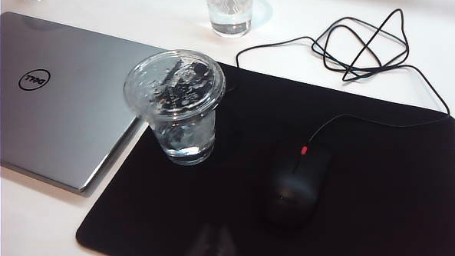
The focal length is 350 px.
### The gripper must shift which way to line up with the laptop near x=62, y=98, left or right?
Left.

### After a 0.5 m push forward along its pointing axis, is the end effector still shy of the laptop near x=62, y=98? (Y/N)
N.

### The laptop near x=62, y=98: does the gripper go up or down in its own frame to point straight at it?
Down.

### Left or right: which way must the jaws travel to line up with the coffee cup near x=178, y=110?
Left.

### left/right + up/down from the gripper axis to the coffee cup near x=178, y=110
Left: 0.061 m and down: 0.088 m.

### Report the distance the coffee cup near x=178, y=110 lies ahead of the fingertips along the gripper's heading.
Roughly 0.205 m.

